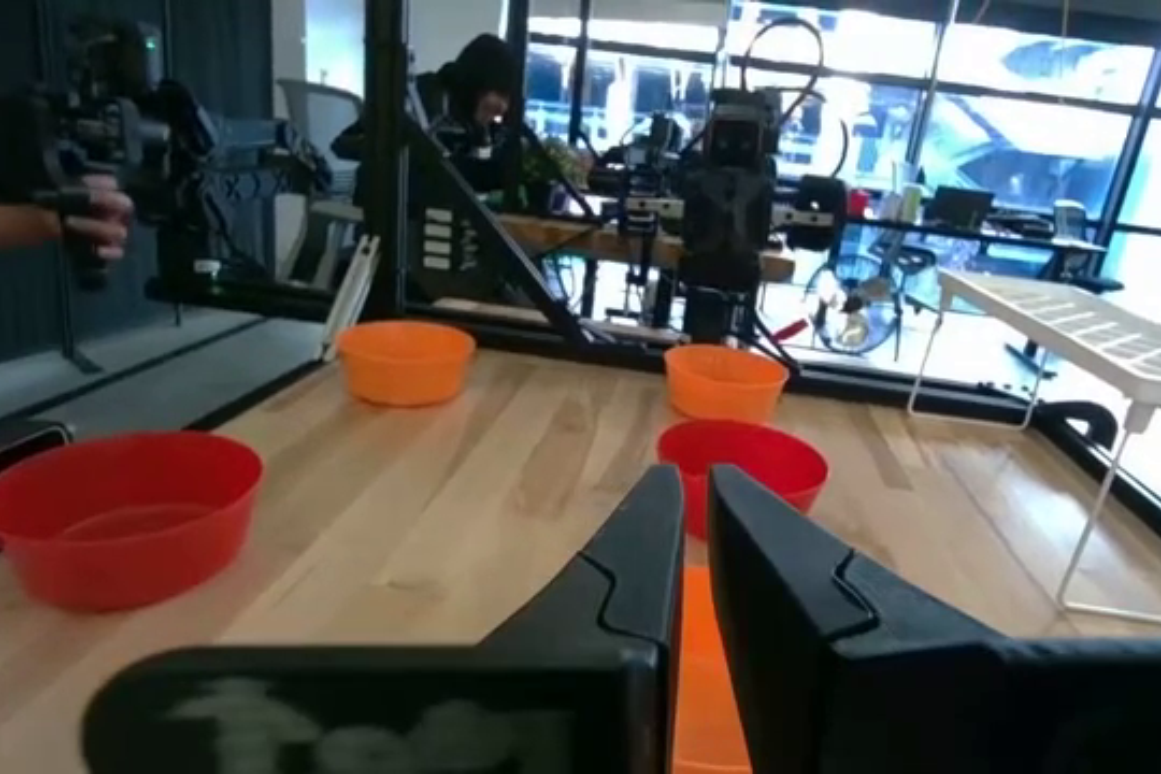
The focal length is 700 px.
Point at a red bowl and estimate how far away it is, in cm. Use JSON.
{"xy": [112, 514], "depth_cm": 39.1}
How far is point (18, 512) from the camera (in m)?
0.34
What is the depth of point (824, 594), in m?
0.07
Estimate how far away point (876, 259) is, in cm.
357.4
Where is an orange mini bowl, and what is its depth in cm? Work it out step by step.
Position in the image: (403, 383)
Opposite edges: (342, 363), (467, 363)
Size in pixels = 467 - 342 = 125 px
Actual size ≈ 10.3 cm
Depth = focal length * actual size / size in pixels = 700 * 10.3 / 125 = 57.7 cm
